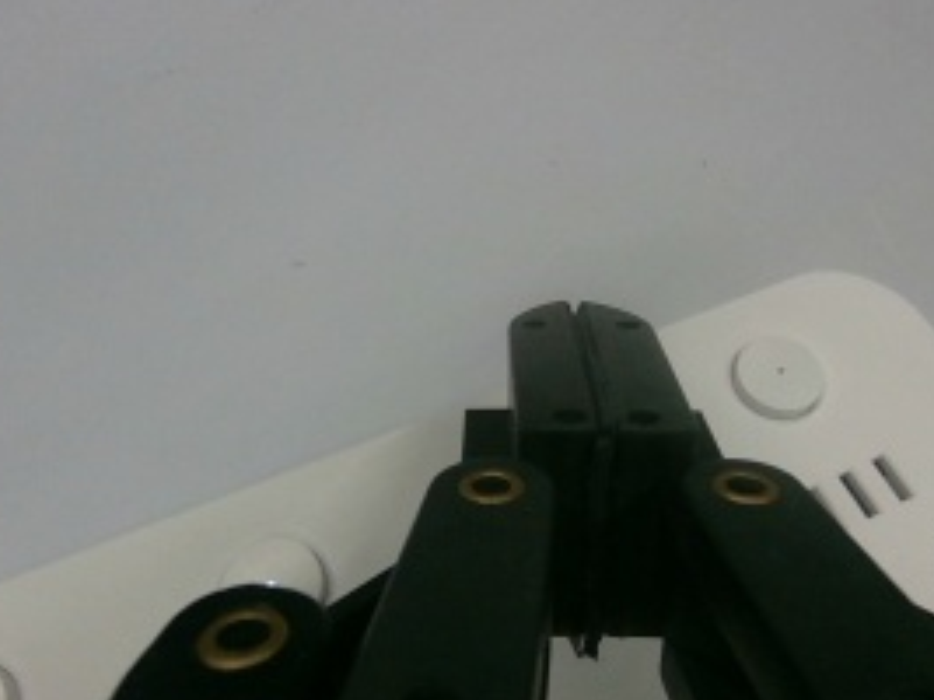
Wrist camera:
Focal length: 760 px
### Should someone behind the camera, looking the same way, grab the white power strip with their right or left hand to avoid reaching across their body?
right

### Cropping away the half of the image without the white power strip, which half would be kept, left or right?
right

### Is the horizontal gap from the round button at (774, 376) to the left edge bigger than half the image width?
yes

